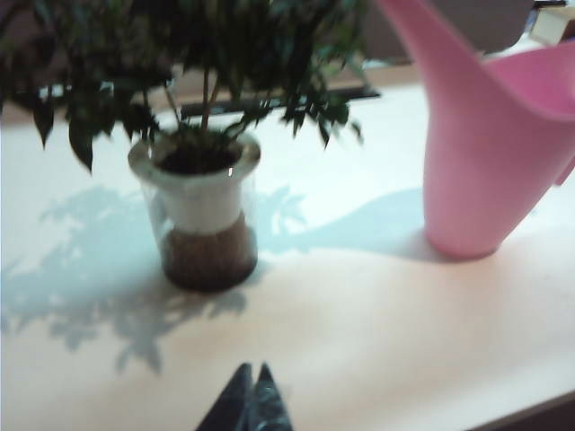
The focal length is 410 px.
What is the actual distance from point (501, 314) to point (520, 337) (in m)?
0.03

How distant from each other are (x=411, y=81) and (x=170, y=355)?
0.71 meters

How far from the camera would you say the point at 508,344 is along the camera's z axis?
0.37 metres

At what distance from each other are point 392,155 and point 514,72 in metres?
0.24

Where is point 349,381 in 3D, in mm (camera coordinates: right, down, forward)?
(44, 135, 335)

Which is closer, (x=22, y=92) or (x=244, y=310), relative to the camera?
(x=22, y=92)

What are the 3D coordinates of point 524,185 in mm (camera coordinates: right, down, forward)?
(203, -28, 363)

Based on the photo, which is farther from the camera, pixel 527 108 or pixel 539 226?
pixel 539 226

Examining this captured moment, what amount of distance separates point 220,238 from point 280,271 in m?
0.09

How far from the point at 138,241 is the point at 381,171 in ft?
1.09

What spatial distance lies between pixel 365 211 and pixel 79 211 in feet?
1.12

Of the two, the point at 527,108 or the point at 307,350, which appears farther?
the point at 307,350

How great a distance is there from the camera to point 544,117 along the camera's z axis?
31.4 cm

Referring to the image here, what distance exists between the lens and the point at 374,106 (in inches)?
28.95

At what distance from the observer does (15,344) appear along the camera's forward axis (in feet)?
1.15

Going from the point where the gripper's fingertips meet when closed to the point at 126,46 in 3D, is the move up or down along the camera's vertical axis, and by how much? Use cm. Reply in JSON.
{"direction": "up", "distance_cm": 13.8}

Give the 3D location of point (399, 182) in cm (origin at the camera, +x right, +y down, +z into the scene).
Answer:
(14.2, -4.6, 55.5)

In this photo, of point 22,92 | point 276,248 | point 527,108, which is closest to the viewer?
point 22,92

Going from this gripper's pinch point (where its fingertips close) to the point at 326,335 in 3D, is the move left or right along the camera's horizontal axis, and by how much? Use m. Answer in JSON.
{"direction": "right", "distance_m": 0.038}

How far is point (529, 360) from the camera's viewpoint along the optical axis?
0.35 m

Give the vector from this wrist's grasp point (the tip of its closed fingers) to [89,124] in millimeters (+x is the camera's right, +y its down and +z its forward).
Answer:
(-115, -94, 153)

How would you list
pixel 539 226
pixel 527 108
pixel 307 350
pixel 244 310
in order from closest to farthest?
pixel 527 108
pixel 307 350
pixel 244 310
pixel 539 226

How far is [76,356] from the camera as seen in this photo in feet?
1.12

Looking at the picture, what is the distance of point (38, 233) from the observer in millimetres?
454

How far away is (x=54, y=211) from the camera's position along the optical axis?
1.585 feet

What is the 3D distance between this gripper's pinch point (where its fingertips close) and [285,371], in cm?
26.0

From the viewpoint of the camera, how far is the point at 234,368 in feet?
1.11
